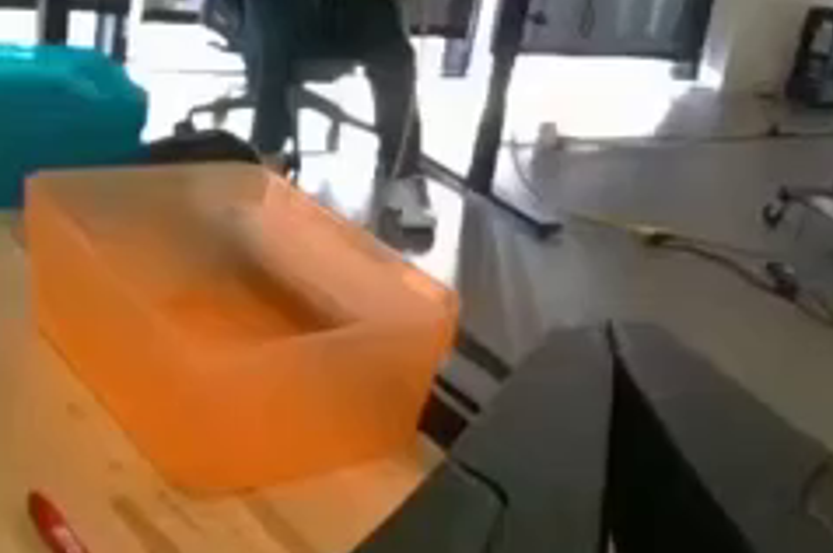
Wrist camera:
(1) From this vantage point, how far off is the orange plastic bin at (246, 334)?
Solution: The depth is 55.6 centimetres.
